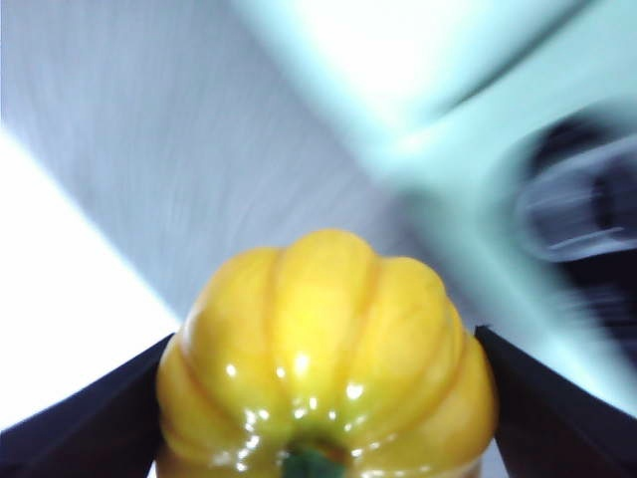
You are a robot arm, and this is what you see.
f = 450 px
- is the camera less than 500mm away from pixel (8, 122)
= yes
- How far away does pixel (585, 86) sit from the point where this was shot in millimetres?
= 140
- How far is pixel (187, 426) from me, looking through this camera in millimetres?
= 81
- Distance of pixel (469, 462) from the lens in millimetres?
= 82
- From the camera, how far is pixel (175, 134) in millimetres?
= 223
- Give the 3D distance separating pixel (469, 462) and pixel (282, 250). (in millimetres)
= 55
